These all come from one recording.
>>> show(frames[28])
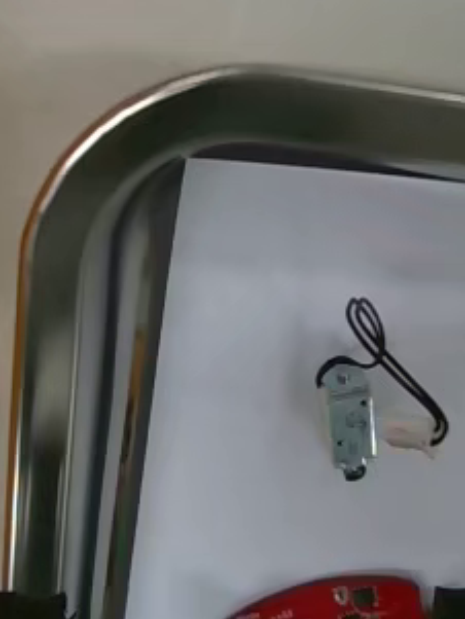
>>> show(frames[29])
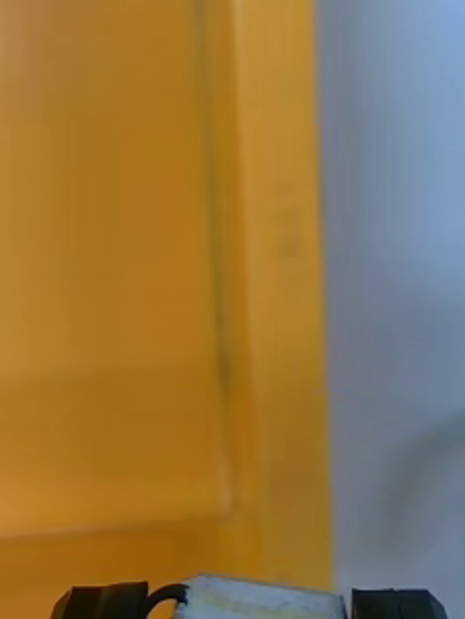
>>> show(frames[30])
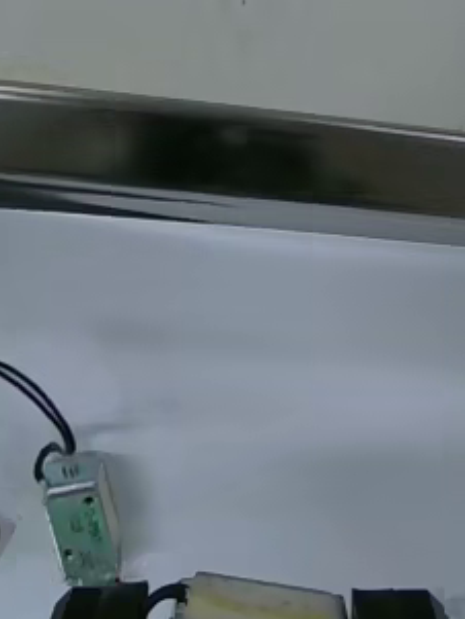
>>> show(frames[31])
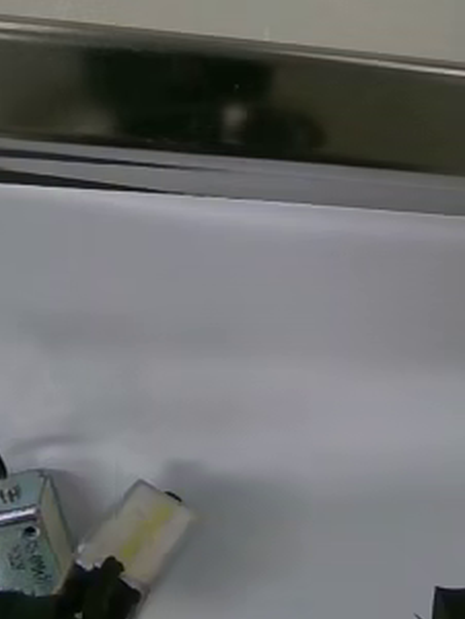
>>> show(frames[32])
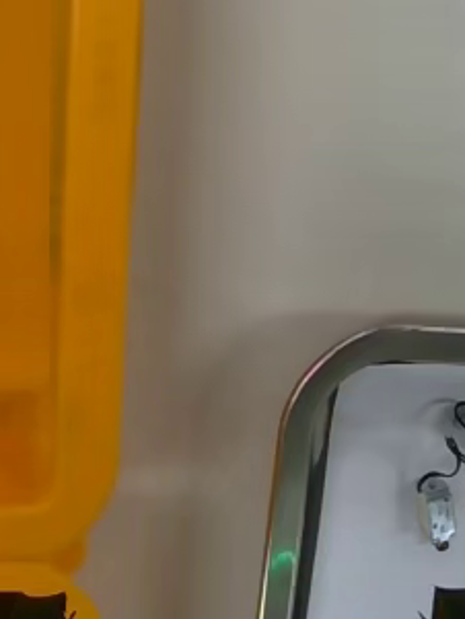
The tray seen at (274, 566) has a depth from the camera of 28.3 cm.
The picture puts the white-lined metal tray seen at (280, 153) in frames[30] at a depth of 10.8 cm.
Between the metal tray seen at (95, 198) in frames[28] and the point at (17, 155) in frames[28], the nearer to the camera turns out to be the metal tray seen at (95, 198) in frames[28].
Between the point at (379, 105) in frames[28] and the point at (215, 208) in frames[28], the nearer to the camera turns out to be the point at (379, 105) in frames[28].
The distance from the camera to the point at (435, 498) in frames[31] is 13.8 cm.
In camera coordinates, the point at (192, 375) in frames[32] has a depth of 28.9 cm.
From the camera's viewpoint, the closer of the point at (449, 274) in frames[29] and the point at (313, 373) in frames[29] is the point at (313, 373) in frames[29].
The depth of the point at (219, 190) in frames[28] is 16.3 cm.
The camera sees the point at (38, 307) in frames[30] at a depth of 14.4 cm.
